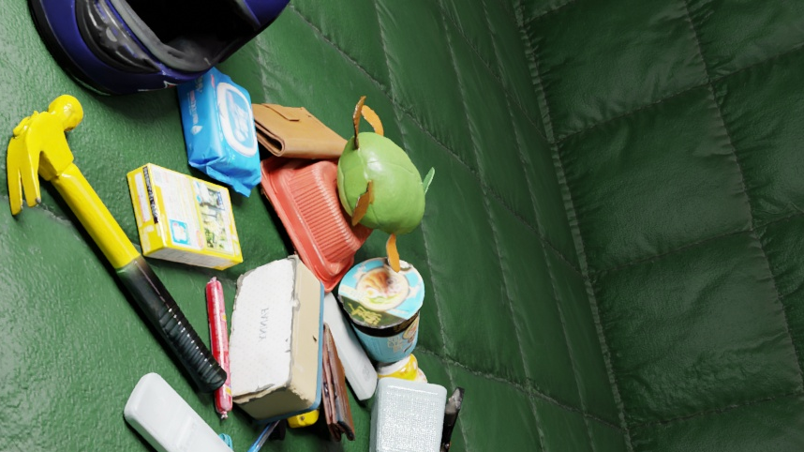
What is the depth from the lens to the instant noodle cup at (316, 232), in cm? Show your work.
Edge pixels: (269, 158), (336, 285)
Physical span across the line of sight ≈ 18.8 cm
Span in pixels = √((336 - 269)² + (285 - 158)²) = 144 px
Focal length ≈ 860 px
Distance from the camera = focal length · physical span / span in pixels = 860 · 18.8 / 144 = 112.3 cm
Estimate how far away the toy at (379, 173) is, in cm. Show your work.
Edge pixels: (362, 97), (398, 271)
Physical span across the line of sight ≈ 22.4 cm
Span in pixels = √((398 - 362)² + (271 - 97)²) = 178 px
Distance from the camera = focal length · physical span / span in pixels = 860 · 22.4 / 178 = 108.2 cm
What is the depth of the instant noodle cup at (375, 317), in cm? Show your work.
Edge pixels: (380, 257), (380, 363)
Physical span across the line of sight ≈ 14.2 cm
Span in pixels = 363 - 257 = 106 px
Distance from the camera = focal length · physical span / span in pixels = 860 · 14.2 / 106 = 115.2 cm
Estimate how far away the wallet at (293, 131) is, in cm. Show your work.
Edge pixels: (255, 129), (346, 139)
Physical span across the line of sight ≈ 11.5 cm
Span in pixels = √((346 - 255)² + (139 - 129)²) = 92 px
Distance from the camera = focal length · physical span / span in pixels = 860 · 11.5 / 92 = 107.5 cm
